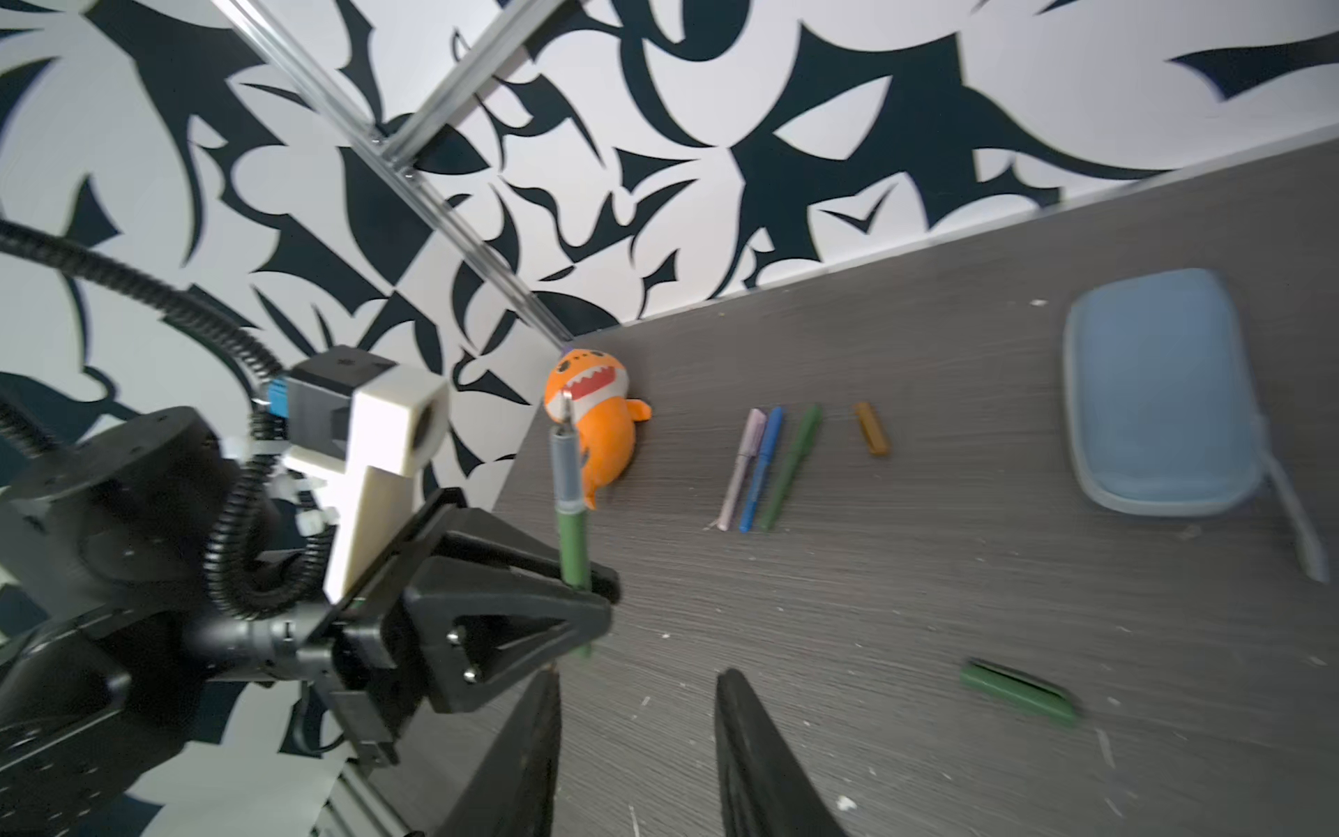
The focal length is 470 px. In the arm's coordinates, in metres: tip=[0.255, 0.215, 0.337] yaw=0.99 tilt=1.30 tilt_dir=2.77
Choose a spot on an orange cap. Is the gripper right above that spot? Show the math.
Orange cap: at (870, 427)
Where the gripper would land: (954, 827)
Error right in the image ≈ 0.048 m (as if seen from straight overhead; perspective puts the point's pixel left of the landing spot)
Error up in the image ≈ 0.275 m
Image right, in the arm's axes = (cos(yaw), sin(yaw)) = (cos(0.99), sin(0.99)) = (0.549, 0.836)
Image up, in the arm's axes = (-sin(yaw), cos(yaw)) = (-0.836, 0.549)
Move = error right * image right + error up * image up = 0.048 * (0.549, 0.836) + 0.275 * (-0.836, 0.549) = (-0.204, 0.191) m
Target = tip + move = (0.255, 0.215) + (-0.204, 0.191) = (0.051, 0.406) m
Distance to move = sqrt((-0.204)^2 + 0.191^2) = 0.279 m
Lined up (within 0.02 m)? 0.279 >= 0.02, so no
